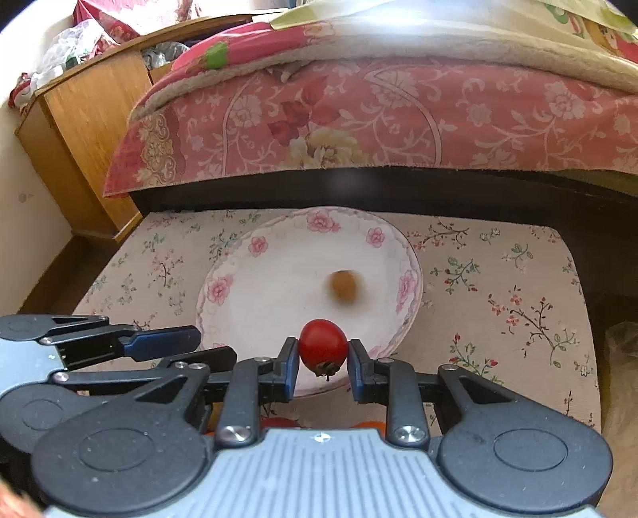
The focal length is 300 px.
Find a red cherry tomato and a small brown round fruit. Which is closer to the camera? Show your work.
Red cherry tomato: at (322, 346), depth: about 13.0 cm
Small brown round fruit: at (343, 286), depth: about 24.8 cm
Compare the depths: 13.0 < 24.8
Closer: red cherry tomato
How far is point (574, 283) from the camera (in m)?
0.190
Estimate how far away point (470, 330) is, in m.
0.200
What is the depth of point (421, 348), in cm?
20.3
